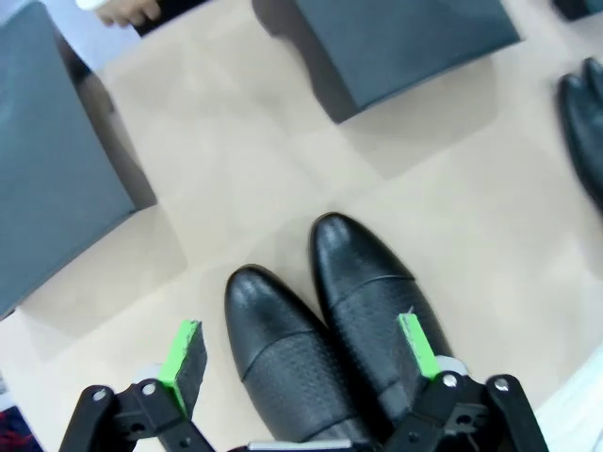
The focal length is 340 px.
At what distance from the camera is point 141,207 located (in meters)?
0.249

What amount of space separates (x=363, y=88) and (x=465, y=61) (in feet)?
0.353

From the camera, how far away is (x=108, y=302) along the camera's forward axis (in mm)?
289

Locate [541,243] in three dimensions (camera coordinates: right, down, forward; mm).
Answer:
(257, 13, 302)

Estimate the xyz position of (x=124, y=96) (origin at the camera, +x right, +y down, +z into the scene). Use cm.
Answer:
(-18.6, -14.2, 30.8)

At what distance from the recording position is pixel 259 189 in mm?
301

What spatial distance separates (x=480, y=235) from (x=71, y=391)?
45.4 centimetres

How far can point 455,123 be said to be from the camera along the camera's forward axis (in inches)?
12.21

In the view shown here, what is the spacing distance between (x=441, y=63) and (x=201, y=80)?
228mm

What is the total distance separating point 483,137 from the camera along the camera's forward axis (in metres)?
0.310

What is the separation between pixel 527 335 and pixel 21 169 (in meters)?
0.508

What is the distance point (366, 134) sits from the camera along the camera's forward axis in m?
0.307

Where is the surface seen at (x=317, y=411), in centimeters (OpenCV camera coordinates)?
(1.1, 12.6, 21.7)

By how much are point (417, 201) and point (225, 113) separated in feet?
0.653

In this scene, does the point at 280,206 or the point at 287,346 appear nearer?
the point at 287,346

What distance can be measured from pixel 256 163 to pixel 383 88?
0.425 feet

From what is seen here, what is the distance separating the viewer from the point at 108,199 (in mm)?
231

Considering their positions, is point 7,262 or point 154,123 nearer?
point 7,262

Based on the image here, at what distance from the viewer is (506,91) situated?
0.315 metres

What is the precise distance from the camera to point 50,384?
0.911ft

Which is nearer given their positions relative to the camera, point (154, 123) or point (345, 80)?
point (345, 80)
